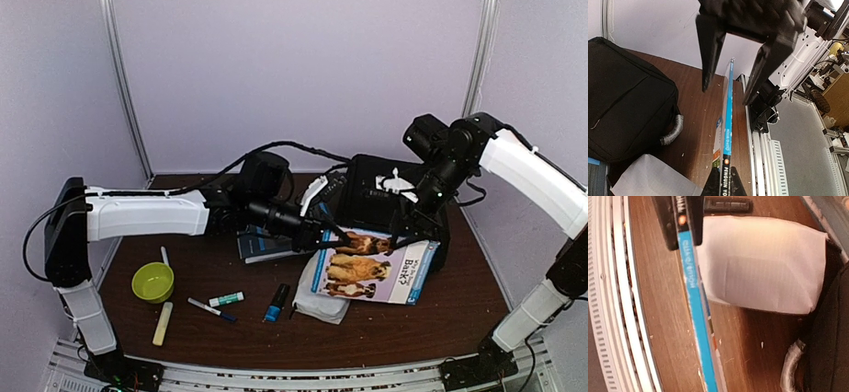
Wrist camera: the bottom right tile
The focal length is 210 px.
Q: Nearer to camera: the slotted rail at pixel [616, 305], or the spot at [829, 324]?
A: the spot at [829, 324]
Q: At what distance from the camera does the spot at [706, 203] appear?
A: approximately 32.3cm
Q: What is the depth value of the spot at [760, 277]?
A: approximately 25.7cm
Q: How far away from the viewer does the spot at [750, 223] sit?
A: approximately 26.5cm
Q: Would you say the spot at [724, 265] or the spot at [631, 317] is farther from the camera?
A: the spot at [631, 317]
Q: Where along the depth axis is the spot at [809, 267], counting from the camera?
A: approximately 24.9cm
